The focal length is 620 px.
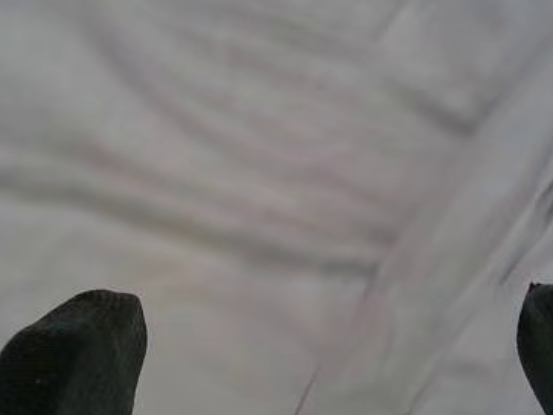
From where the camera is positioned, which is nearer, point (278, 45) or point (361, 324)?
point (361, 324)

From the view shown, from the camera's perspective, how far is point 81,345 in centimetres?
7.6

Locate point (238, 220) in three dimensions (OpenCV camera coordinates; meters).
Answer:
(-0.014, 0.005, 0.235)

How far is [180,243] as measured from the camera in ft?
0.743

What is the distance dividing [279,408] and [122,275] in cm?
7.2

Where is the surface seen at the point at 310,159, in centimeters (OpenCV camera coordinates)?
(1.4, -2.0, 25.8)

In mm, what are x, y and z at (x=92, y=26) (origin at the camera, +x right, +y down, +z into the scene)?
(-85, -83, 292)

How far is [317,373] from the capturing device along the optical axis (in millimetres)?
197

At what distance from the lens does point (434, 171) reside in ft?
0.834

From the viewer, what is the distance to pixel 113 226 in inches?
8.97

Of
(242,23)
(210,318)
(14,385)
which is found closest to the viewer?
(14,385)

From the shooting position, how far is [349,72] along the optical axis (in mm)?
293

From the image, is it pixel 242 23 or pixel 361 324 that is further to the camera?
pixel 242 23

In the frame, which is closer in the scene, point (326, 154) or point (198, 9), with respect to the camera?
point (326, 154)

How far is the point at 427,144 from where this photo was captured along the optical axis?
265 millimetres

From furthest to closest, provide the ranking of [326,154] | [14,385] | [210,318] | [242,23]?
[242,23] → [326,154] → [210,318] → [14,385]

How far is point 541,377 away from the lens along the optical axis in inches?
3.67

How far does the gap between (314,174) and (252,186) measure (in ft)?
0.087

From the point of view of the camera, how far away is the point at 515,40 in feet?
1.010

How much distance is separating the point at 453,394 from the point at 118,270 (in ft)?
0.395

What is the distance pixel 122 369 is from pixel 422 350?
0.429 feet

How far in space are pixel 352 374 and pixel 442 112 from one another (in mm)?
136

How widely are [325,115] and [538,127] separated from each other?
9.2 centimetres
